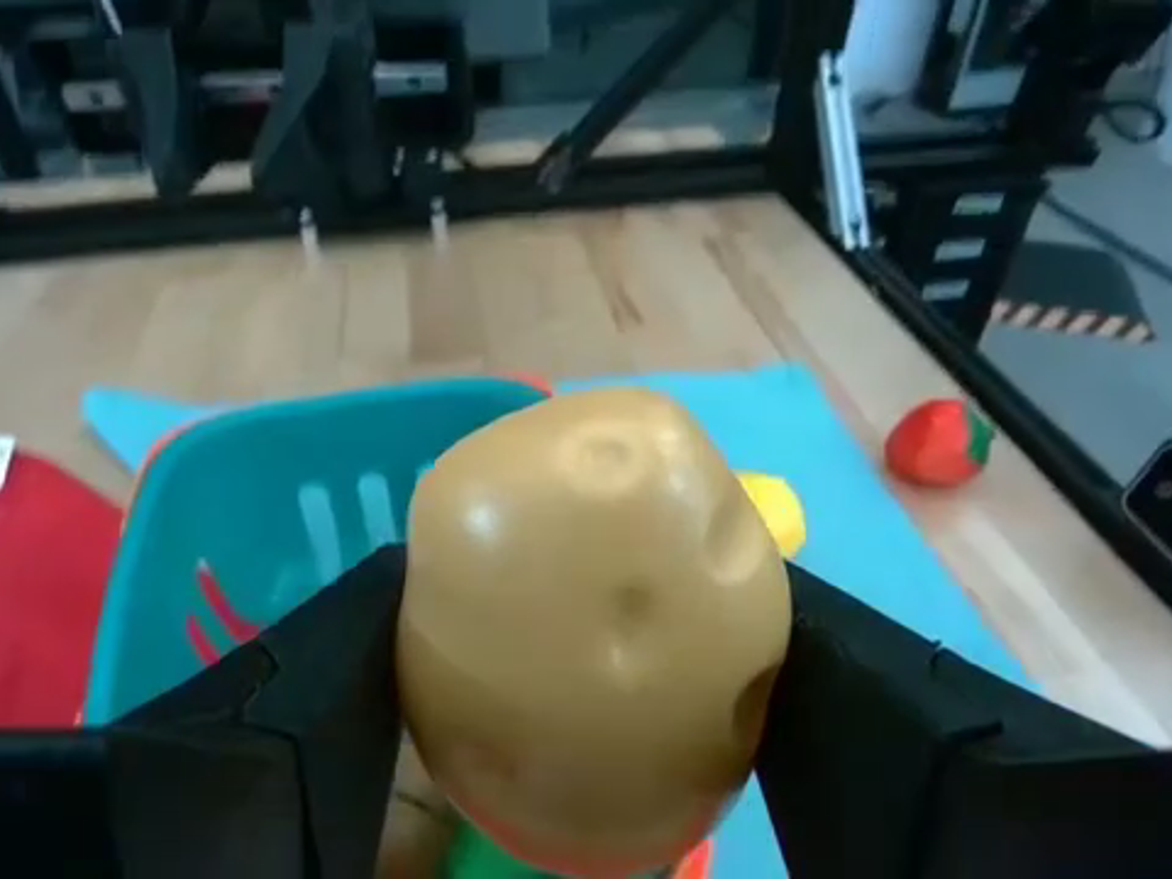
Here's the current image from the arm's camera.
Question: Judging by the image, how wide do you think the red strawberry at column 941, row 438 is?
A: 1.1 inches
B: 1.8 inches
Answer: B

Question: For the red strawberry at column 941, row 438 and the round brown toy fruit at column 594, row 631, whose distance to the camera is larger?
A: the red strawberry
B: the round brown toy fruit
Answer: A

